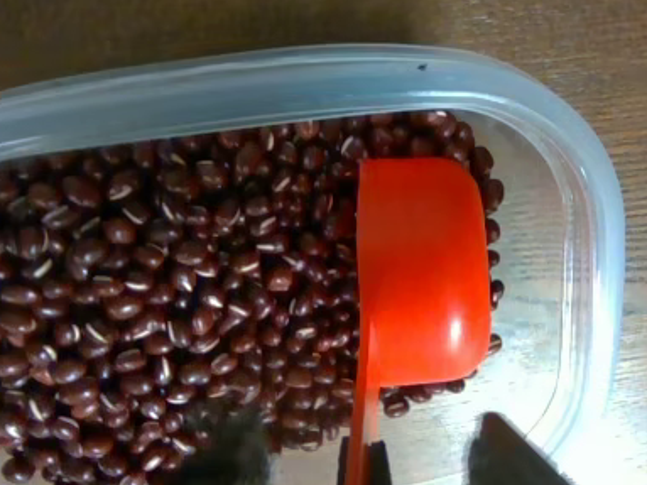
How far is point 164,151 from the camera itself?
4.93 inches

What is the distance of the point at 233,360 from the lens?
0.14m

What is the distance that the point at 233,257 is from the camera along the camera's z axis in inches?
5.18

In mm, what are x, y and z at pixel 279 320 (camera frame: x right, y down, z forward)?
(-11, 20, 141)

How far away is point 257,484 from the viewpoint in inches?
3.46

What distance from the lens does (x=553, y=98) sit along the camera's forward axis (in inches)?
4.01

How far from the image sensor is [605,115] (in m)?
0.17

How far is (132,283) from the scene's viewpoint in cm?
12.8

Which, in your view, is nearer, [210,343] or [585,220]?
[585,220]

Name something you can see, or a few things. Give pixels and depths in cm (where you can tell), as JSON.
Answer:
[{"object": "red scoop", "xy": [421, 277], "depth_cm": 11.6}, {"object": "clear tub", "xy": [593, 201]}]

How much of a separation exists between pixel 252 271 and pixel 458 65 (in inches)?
2.74

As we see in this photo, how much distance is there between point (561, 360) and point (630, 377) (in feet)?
0.11

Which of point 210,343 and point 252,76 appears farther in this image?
point 210,343

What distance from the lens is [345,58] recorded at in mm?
101

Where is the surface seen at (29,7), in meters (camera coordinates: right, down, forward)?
(-0.081, -0.065, 0.159)

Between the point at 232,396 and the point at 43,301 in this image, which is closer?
the point at 43,301

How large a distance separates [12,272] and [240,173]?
52 millimetres

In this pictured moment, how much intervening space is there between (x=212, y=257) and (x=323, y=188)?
0.03m
